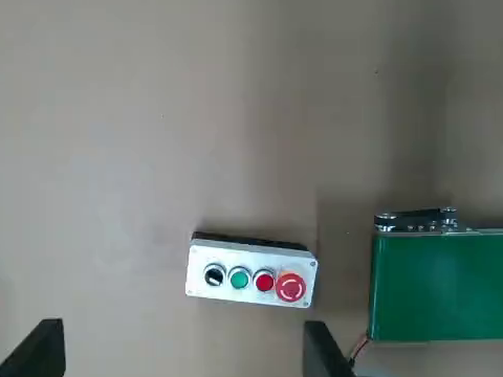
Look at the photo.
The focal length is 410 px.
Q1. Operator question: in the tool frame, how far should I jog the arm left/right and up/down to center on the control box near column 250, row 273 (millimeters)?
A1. right: 58 mm, down: 100 mm

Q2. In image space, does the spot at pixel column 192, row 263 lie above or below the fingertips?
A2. above

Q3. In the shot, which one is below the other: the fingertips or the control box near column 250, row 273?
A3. the fingertips

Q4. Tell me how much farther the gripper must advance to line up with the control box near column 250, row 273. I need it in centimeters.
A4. 37.1 cm

